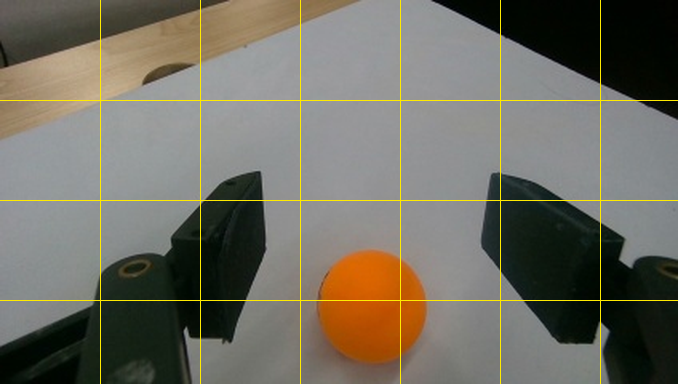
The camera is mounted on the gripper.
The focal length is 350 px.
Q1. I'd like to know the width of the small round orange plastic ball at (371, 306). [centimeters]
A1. Best guess: 3.9 cm.

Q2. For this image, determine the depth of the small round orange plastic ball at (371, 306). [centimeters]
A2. 11.6 cm or so.

